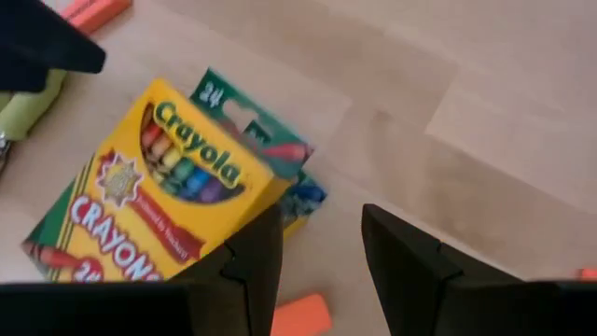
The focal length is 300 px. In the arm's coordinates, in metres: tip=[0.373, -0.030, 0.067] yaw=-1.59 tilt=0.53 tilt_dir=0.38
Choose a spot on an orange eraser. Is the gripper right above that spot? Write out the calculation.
Orange eraser: at (301, 317)
Going straight down, the gripper lands at: (342, 212)
Gap right in the image ≈ -0.023 m
Gap up in the image ≈ -0.059 m
Image right, in the arm's axes = (cos(yaw), sin(yaw)) = (cos(-1.59), sin(-1.59)) = (-0.019, -1.000)
Image up, in the arm's axes = (-sin(yaw), cos(yaw)) = (1.000, -0.019)
Move = gap right × image right + gap up × image up = -0.023 × (-0.019, -1.000) + (-0.059) × (1.000, -0.019) = (-0.059, 0.024) m
Target = tip + move = (0.373, -0.030) + (-0.059, 0.024) = (0.314, -0.006) m
Distance to move = √((-0.059)² + 0.024²) = 0.064 m
Lined up (within 0.02 m)? 0.064 ≥ 0.02, so no
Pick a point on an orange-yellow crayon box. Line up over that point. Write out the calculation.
Orange-yellow crayon box: at (171, 187)
Going straight down, the gripper lands at: (342, 212)
Gap right in the image ≈ -0.062 m
Gap up in the image ≈ 0.012 m
Image right, in the arm's axes = (cos(yaw), sin(yaw)) = (cos(-1.59), sin(-1.59)) = (-0.019, -1.000)
Image up, in the arm's axes = (-sin(yaw), cos(yaw)) = (1.000, -0.019)
Move = gap right × image right + gap up × image up = -0.062 × (-0.019, -1.000) + 0.012 × (1.000, -0.019) = (0.013, 0.062) m
Target = tip + move = (0.373, -0.030) + (0.013, 0.062) = (0.386, 0.032) m
Distance to move = √(0.013² + 0.062²) = 0.063 m
Lined up before moving (within 0.02 m)? 0.063 ≥ 0.02, so no
